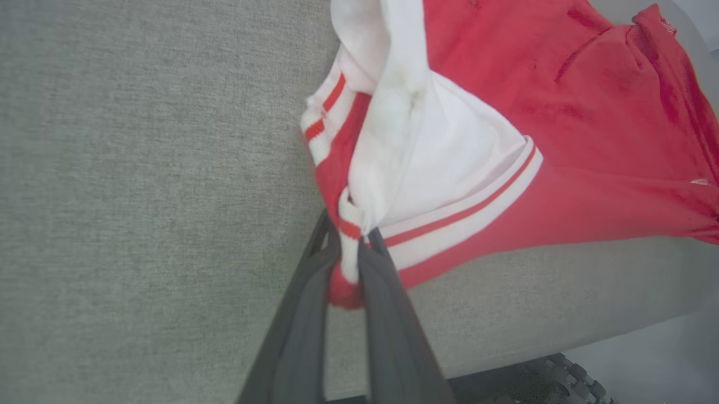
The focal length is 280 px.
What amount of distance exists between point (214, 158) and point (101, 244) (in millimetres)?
62

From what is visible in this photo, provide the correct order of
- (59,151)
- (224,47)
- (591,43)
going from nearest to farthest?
(59,151) → (224,47) → (591,43)

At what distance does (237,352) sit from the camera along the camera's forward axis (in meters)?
0.13

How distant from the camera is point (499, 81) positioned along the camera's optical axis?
19.0 cm

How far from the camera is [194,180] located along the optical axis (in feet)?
0.44

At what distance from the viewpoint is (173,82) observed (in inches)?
5.37

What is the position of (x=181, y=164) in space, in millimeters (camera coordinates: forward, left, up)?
(132, 85, 13)

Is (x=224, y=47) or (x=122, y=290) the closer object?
(x=122, y=290)

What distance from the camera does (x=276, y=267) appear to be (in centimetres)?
14.1

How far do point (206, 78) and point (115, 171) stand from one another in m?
0.06

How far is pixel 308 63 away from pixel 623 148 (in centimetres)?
26.6

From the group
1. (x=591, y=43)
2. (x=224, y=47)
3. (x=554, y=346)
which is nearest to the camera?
(x=224, y=47)

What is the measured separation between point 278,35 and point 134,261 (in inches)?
5.48

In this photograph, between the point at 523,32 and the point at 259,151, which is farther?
the point at 523,32

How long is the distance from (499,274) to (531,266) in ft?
0.10

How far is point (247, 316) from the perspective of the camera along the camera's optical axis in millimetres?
136

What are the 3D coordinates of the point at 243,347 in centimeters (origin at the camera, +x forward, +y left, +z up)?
(13.5, 5.7, -7.8)

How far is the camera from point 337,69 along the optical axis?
0.15 metres

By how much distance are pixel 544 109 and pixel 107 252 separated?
0.28 meters

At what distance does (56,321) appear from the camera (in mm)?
111

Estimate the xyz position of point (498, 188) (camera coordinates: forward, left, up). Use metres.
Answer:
(0.155, -0.080, 0.002)

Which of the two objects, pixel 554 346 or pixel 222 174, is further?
pixel 554 346

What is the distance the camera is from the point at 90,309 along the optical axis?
11.6 cm
